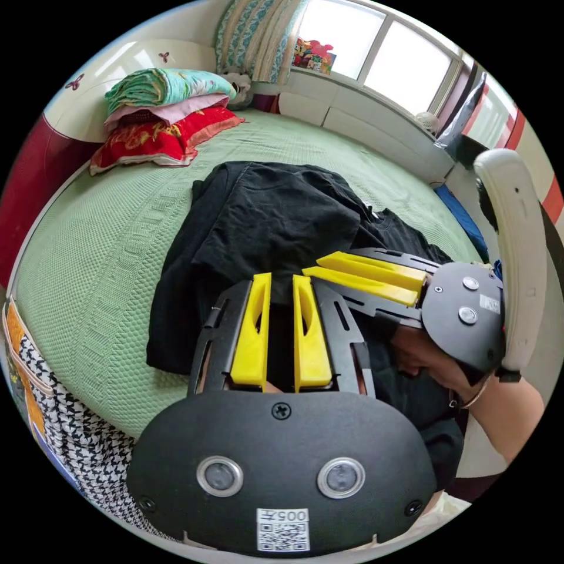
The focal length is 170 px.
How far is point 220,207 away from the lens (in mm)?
210

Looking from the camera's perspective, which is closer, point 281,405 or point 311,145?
point 281,405

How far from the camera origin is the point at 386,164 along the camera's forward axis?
35.14 inches

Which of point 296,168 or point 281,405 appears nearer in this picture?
point 281,405

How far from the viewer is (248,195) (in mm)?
225

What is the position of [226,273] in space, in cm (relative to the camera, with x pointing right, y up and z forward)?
(-6.0, 1.3, 16.5)

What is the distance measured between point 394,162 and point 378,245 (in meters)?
1.600

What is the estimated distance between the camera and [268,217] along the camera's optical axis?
0.224 metres

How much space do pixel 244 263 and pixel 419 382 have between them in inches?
14.50

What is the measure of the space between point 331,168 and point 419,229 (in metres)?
0.378

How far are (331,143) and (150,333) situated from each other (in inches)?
45.93

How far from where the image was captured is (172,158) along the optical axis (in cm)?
32.6

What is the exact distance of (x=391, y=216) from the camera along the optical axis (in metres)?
0.397

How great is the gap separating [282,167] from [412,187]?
1075mm

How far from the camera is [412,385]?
0.213 metres

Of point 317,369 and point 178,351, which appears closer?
point 317,369

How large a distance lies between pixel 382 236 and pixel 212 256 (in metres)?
0.358

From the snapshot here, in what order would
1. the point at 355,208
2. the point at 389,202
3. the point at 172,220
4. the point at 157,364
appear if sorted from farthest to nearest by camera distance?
the point at 389,202 → the point at 355,208 → the point at 172,220 → the point at 157,364

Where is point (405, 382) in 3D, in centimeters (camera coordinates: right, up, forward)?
(21.2, -16.8, 21.4)

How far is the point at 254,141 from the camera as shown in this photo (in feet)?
1.657

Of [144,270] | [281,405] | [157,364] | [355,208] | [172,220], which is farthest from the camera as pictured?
[355,208]

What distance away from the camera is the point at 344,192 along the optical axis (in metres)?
0.306

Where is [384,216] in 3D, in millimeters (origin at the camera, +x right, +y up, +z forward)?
(288, 199, 400)
